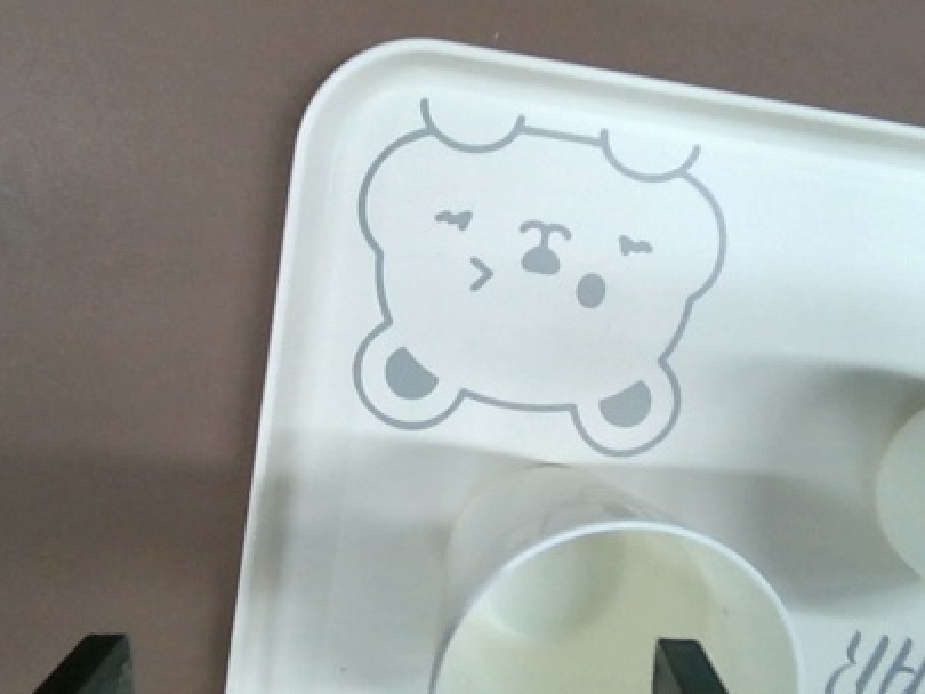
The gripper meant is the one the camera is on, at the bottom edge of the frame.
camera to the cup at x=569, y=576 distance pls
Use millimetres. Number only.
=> 258
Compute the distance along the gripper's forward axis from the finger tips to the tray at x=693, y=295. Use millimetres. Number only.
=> 94
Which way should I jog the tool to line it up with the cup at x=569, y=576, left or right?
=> right
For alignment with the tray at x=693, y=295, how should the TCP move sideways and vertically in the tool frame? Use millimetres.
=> right by 80, up by 70
